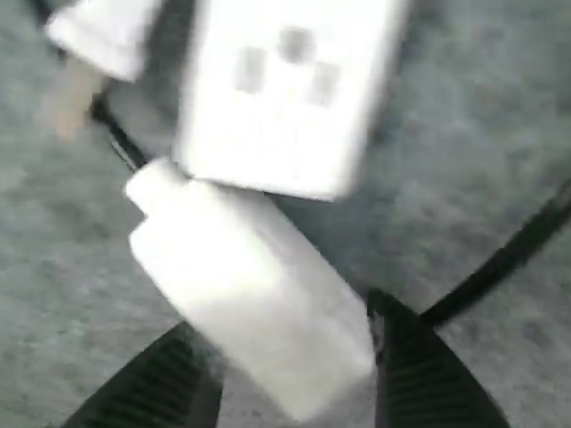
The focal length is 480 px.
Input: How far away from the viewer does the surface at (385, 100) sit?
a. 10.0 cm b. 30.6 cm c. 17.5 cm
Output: a.
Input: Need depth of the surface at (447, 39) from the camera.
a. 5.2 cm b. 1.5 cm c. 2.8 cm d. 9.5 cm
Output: d.
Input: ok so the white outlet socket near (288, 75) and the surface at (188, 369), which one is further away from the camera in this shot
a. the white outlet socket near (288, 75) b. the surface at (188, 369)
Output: b.
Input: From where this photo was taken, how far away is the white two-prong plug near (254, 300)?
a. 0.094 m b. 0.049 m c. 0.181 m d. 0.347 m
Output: a.
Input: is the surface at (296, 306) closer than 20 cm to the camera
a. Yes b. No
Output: a.
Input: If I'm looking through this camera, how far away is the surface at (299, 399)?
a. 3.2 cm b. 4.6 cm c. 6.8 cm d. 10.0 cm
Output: d.
